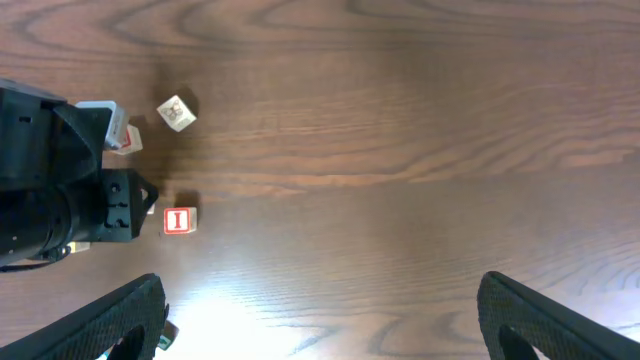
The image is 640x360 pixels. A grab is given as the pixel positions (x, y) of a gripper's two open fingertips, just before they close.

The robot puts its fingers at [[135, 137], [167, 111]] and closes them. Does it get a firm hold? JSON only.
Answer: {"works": false, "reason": "finger_hits_object"}

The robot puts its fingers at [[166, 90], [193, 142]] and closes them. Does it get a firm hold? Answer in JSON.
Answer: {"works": true}

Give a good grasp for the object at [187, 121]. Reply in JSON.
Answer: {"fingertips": [[163, 128], [196, 104]]}

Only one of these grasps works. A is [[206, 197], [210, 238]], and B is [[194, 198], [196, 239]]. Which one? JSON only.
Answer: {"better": "B", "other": "misses"}

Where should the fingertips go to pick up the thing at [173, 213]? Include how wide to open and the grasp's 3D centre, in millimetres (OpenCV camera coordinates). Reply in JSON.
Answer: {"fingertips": [[159, 217], [209, 220]], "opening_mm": 63, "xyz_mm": [-169, 52, 414]}

